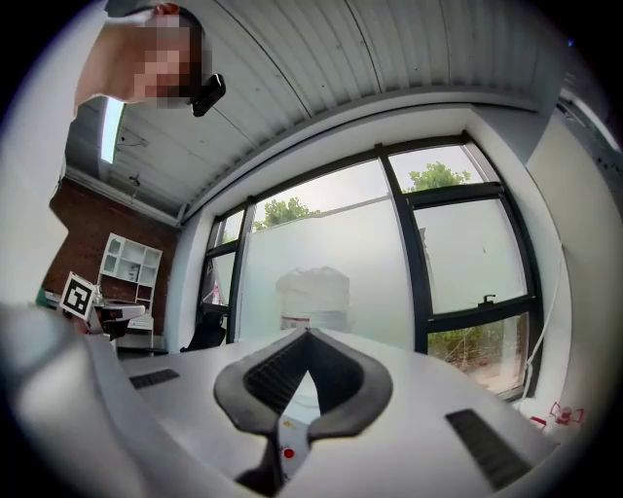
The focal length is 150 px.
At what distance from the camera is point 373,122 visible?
920 mm

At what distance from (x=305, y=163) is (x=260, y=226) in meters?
0.854

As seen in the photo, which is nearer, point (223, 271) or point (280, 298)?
point (280, 298)

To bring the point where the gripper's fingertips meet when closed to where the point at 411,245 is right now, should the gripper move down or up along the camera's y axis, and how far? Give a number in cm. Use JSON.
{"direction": "up", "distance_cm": 9.9}

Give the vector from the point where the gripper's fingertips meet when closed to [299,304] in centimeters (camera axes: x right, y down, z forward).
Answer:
(-3.5, 10.5, 32.5)

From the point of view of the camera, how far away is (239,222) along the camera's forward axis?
1.876m

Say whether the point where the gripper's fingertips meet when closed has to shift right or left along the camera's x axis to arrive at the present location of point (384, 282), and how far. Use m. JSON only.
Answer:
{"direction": "right", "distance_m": 0.469}

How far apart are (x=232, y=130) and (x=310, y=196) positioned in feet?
3.693

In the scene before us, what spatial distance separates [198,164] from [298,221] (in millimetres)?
1617

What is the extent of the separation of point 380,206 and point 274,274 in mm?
1079

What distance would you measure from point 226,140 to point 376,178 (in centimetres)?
163.2

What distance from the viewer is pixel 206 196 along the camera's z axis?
6.027ft

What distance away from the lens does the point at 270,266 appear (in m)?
1.394

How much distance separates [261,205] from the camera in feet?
5.806

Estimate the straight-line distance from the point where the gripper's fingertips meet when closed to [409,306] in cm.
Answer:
93.0

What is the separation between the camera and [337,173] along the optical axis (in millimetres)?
1348

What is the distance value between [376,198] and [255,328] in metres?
1.581

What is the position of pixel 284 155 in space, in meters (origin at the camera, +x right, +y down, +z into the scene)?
(-0.284, -0.976, 1.291)

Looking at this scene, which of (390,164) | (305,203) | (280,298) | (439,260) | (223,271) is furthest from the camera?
(223,271)

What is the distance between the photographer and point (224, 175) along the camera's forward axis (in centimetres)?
164.4

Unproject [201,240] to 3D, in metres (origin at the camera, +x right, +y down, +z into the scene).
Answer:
(-1.696, -0.187, 1.905)

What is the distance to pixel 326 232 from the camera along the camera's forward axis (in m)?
1.206

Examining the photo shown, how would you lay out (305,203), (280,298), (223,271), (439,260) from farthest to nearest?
(223,271) → (305,203) → (439,260) → (280,298)

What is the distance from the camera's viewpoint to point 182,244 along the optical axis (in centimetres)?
203.9

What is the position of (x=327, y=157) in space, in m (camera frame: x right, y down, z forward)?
(0.142, -0.954, 1.303)

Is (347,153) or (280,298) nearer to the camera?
(280,298)
